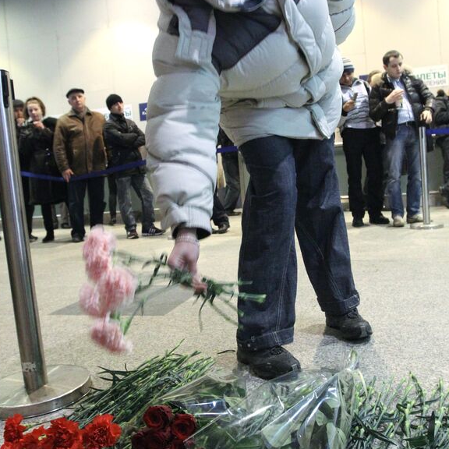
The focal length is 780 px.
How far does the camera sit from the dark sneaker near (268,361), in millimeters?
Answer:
Approximately 2264 mm
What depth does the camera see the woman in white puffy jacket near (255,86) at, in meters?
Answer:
Approximately 2.113 m
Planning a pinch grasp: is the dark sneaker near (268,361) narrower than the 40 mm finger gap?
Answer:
No
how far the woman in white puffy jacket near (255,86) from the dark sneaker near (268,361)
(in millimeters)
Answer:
Approximately 793 mm
